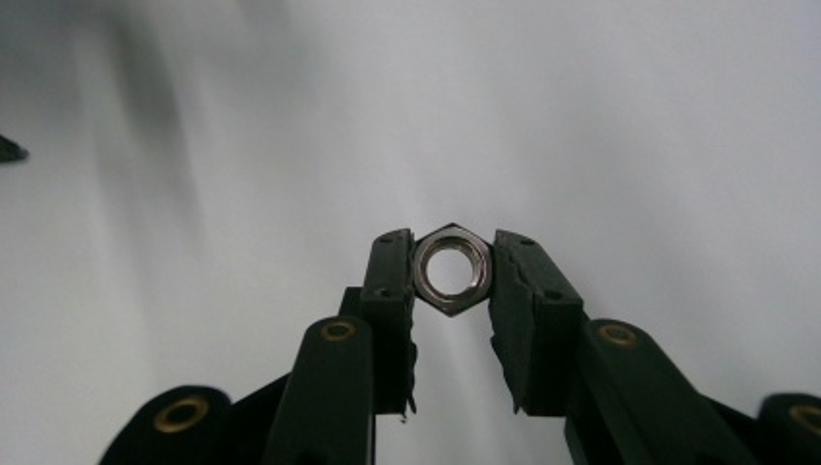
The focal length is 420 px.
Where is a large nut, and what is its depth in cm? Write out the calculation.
Pixel: (452, 237)
Edges: (452, 225), (452, 314)
Apparent span = 314 - 225 = 89 px
Physical span ≈ 2.3 cm
Depth = focal length · physical span / apparent span = 420 · 2.3 / 89 = 10.9 cm
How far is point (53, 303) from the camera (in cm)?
17.9
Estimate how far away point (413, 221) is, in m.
0.174
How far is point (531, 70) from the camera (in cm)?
18.6
